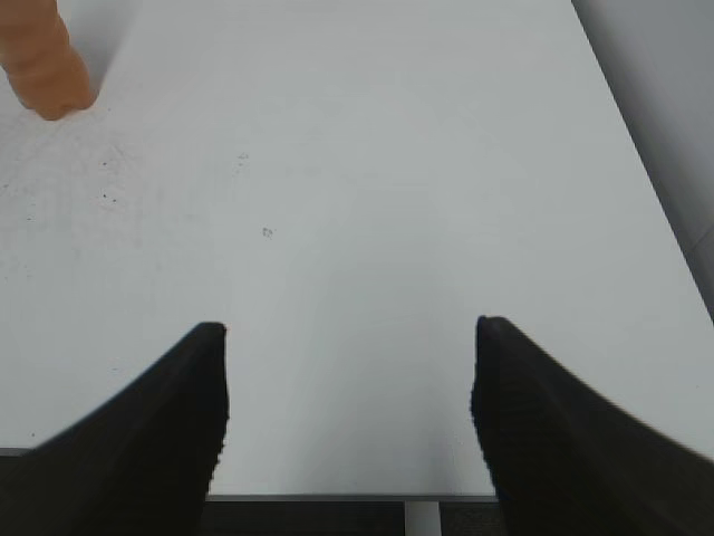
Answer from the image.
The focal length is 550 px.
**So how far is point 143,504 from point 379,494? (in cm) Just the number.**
26

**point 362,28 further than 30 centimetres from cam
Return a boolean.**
true

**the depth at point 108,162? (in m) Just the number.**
0.45

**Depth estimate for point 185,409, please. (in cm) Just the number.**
9

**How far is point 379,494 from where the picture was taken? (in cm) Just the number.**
31

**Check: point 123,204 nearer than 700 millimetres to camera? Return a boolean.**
true

